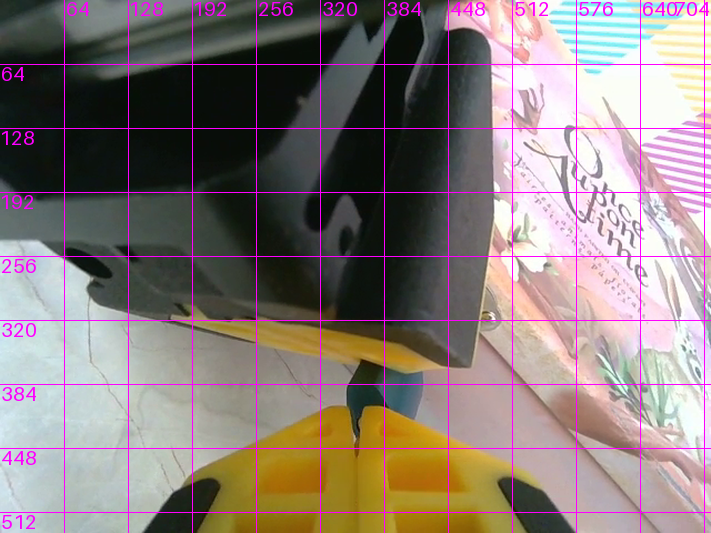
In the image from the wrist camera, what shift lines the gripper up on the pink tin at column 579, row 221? Right: 7.8 cm, up: 2.0 cm.
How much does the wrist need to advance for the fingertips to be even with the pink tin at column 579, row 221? About 7.6 cm.
